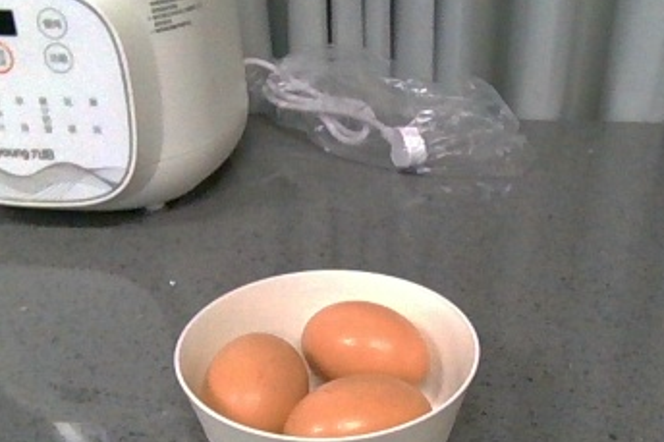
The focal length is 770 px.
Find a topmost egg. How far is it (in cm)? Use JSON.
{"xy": [358, 336], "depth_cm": 32.7}
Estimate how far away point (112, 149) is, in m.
0.468
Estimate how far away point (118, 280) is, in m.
0.450
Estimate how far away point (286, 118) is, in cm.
69.6
